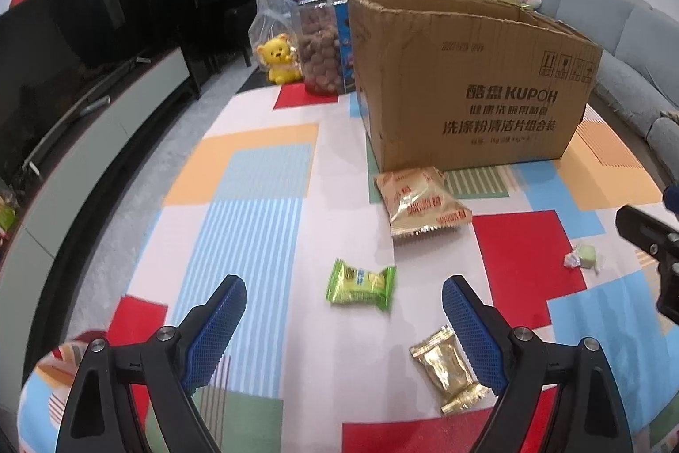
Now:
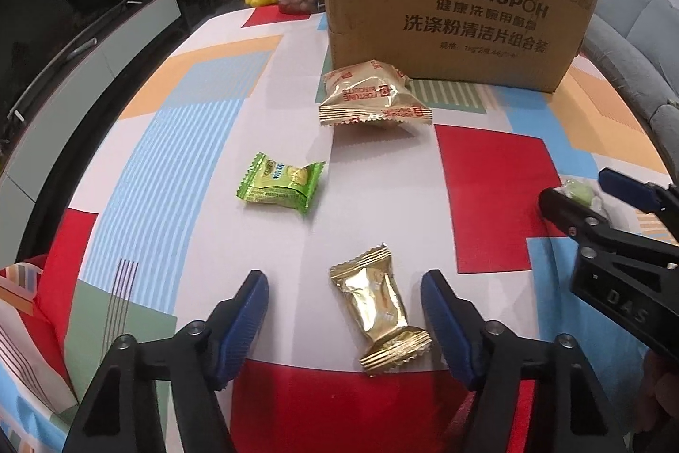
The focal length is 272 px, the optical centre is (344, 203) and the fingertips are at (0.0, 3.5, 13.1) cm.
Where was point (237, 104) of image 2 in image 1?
[296, 205]
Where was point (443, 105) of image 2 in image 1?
[475, 196]
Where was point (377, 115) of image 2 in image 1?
[433, 224]
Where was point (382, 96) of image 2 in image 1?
[435, 206]
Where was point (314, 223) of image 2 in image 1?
[391, 315]
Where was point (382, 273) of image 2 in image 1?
[451, 347]
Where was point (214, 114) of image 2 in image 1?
[275, 213]
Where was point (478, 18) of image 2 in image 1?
[502, 115]
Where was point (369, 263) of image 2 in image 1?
[439, 341]
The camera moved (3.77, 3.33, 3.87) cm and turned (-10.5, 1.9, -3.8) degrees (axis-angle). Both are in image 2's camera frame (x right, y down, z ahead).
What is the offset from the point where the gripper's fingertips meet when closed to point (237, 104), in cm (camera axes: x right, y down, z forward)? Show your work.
In image 1: (296, 205)
Lens distortion: too large to triangulate
Depth by eye ~ 19.9 cm
Right of the camera ~ -8.7 cm
Down from the camera ~ -8.1 cm
From the fingertips = (right, down, depth) - fingertips = (-8.7, -8.1, 19.9) - (0.0, 3.5, 13.1) = (-8.7, -11.6, 6.8) cm
Would closing now pinch that exact spot? no
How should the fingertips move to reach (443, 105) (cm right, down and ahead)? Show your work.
In image 1: (475, 196)
Lens distortion: too large to triangulate
Depth by eye ~ 18.8 cm
Right of the camera ~ 7.6 cm
Down from the camera ~ -7.5 cm
From the fingertips = (right, down, depth) - fingertips = (7.6, -7.5, 18.8) - (0.0, 3.5, 13.1) = (7.6, -11.0, 5.7) cm
Would closing now pinch that exact spot? no
